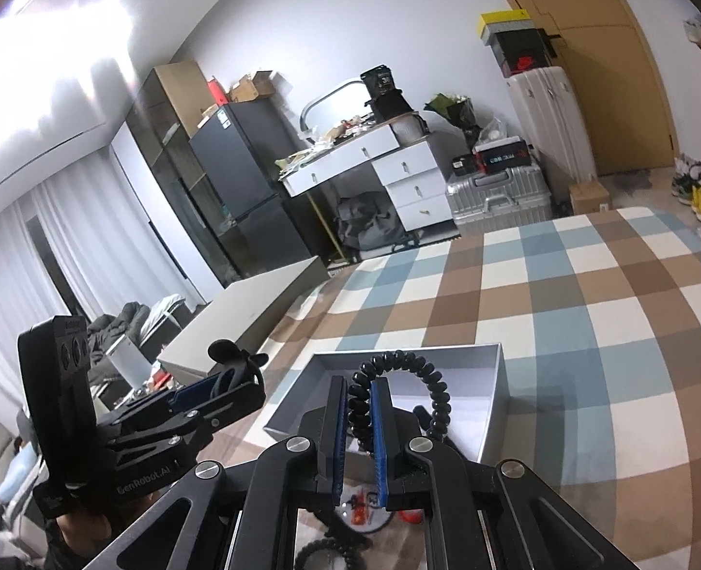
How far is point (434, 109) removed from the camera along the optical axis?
1463 mm

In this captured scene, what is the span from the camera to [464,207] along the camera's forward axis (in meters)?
1.276

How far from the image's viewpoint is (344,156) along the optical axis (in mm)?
1589

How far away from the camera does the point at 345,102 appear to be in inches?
69.07

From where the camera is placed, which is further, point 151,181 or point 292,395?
point 151,181

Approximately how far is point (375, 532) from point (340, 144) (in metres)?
1.723

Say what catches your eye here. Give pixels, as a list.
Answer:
- black spiral hair tie (402, 389)

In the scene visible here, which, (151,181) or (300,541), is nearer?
(300,541)

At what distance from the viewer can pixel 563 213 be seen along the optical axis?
115.0 centimetres

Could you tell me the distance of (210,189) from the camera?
225.8 cm

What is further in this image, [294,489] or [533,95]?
[533,95]

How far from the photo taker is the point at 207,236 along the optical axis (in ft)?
8.349

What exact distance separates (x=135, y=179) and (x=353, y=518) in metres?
3.435

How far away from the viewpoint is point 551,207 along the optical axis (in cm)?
108.6

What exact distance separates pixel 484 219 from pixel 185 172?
2.365m

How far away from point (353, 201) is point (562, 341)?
6.279 ft

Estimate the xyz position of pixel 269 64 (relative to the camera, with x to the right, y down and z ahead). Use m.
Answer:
(-0.639, -1.744, 1.809)

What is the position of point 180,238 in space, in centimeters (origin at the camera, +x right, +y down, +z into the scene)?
(-173.2, -49.7, 267.9)
